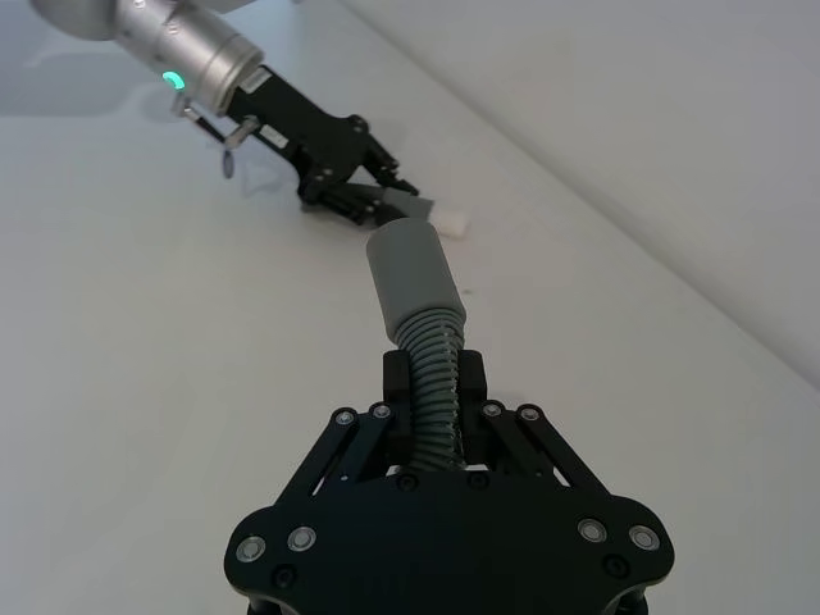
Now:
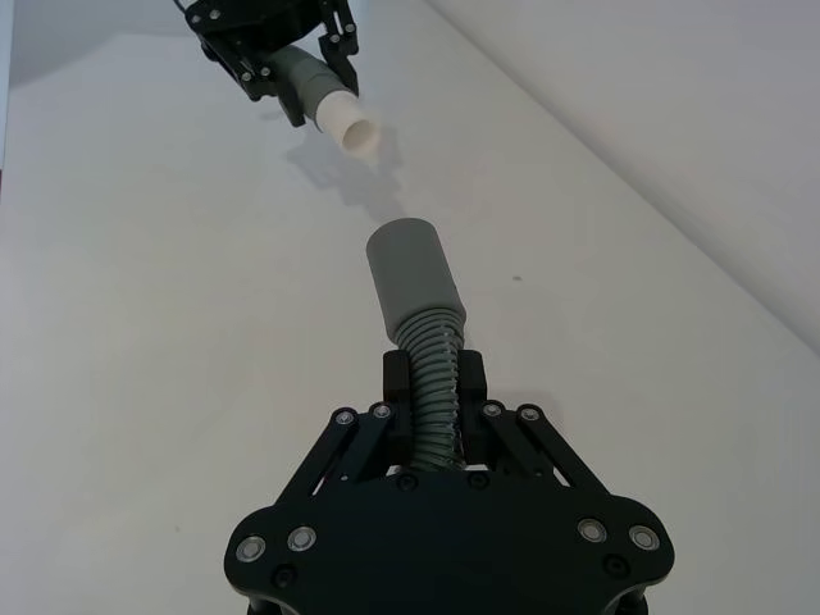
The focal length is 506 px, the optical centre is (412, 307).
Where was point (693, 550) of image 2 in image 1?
hidden
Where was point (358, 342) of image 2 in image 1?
[301, 369]
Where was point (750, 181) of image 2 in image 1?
[682, 179]
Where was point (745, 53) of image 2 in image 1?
[666, 55]
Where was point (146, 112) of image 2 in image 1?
[59, 136]
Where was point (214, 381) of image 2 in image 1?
[145, 425]
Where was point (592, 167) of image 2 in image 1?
[531, 172]
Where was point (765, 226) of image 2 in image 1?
[699, 221]
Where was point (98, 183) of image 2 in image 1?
[5, 216]
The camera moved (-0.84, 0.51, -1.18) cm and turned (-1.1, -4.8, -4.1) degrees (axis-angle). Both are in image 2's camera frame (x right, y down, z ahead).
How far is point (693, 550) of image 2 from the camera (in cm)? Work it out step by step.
Same point in image 1: hidden, so can't triangulate
Estimated depth ≈ 24.3 cm
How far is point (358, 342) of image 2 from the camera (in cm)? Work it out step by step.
Same point in image 1: (301, 369)
Lens distortion: small
With the camera's turn undone = (301, 369) rotated by (1.1, 4.8, 4.1) degrees = (341, 352)
Shift in x = 341 - 358 = -17 px
Pixels from centre = 341 - 412 = -71 px
Depth = (focal length * move right - pixels from centre * move ahead) / shift = (506 * (-0.84) - (-71) * (-1.18)) / (-17) = (-425.04 - 83.78) / (-17) = -508.82 / (-17) = 29.9 cm
